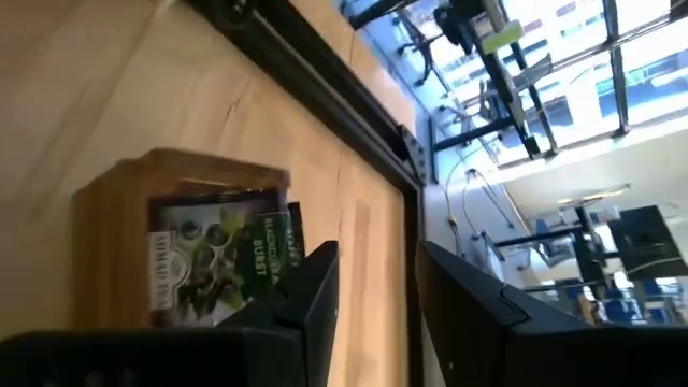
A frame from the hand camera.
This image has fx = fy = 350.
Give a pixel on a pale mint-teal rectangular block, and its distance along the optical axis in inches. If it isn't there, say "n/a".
n/a
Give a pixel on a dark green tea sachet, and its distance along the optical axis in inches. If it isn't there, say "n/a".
<220, 258>, 5.3 inches
